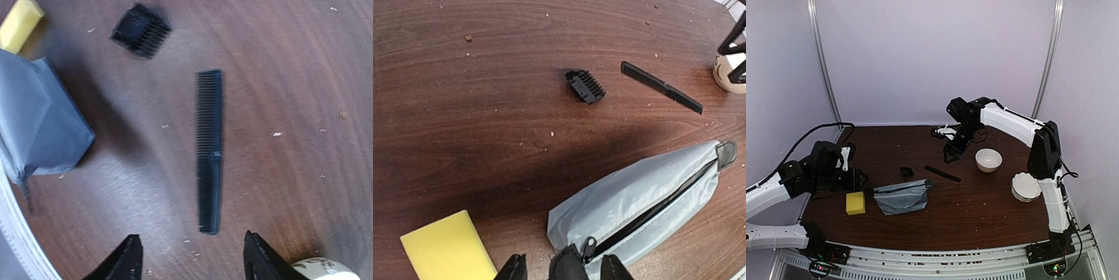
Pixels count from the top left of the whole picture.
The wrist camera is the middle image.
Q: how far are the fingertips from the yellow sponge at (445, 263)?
14.7 cm
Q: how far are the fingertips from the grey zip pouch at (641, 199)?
10.4 cm
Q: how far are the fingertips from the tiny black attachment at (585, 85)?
25.0 cm
